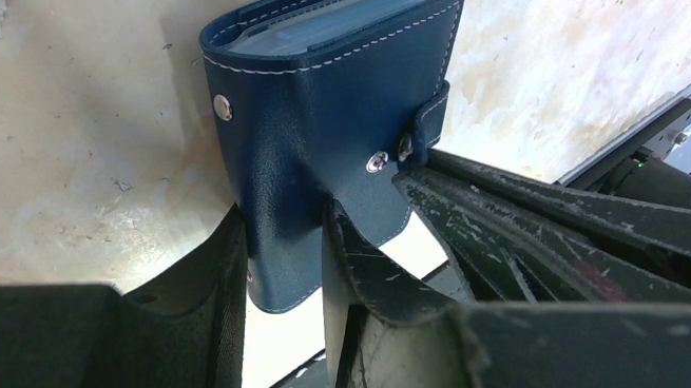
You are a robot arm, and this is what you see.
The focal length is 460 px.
side offset from the gripper to the card holder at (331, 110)	11 millimeters to the right
the card holder depth (from camera)	113 millimeters
